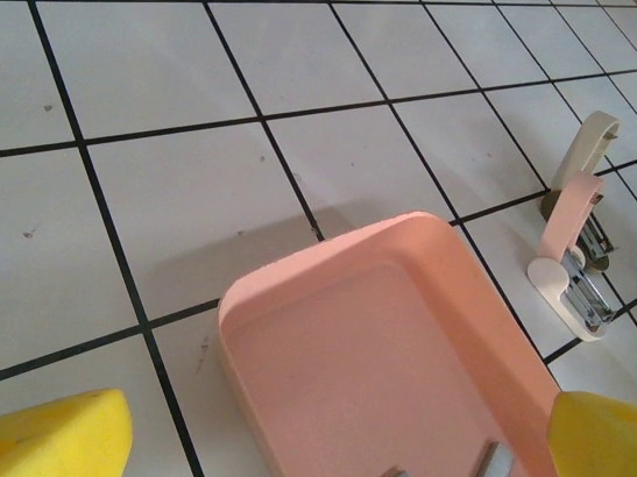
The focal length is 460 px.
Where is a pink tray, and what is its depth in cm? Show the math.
Position in the image: (375, 354)
Endpoints: (266, 457), (529, 345)
Span in the image = √((529 − 266)² + (457 − 345)²) = 286 px
Physical span ≈ 13.1 cm
Depth = focal length × physical span ÷ span in the image = 460 × 13.1 ÷ 286 = 21.1 cm
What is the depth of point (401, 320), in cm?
24.8
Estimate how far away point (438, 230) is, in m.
0.237
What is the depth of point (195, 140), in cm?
25.3
